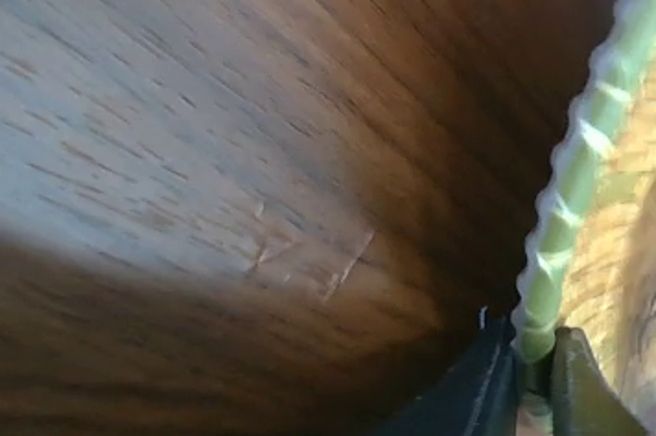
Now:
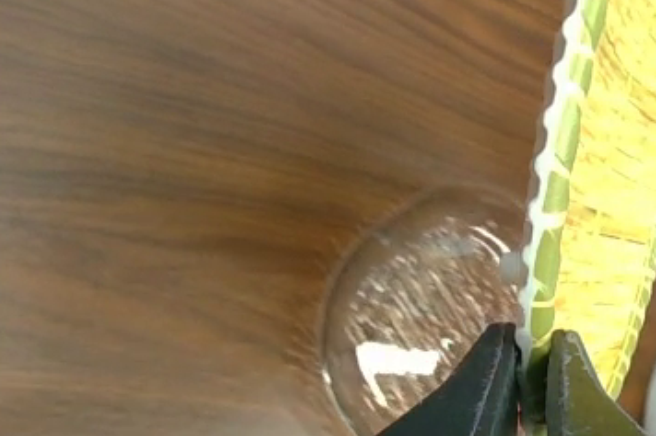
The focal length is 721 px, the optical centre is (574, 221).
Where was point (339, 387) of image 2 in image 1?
out of view
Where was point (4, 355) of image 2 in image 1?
out of view
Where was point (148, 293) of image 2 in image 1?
out of view
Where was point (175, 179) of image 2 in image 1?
out of view
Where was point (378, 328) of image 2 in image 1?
out of view
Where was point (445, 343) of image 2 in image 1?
out of view
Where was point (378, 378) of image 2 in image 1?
out of view
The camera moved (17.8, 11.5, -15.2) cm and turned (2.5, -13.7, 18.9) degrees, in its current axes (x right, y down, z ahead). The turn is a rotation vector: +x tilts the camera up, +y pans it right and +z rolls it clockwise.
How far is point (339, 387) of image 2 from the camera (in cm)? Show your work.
Same point in image 1: out of view, so can't triangulate
Depth by eye ~ 31.5 cm
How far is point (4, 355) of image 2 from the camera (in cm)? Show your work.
Same point in image 1: out of view, so can't triangulate
Depth by eye ~ 23.6 cm
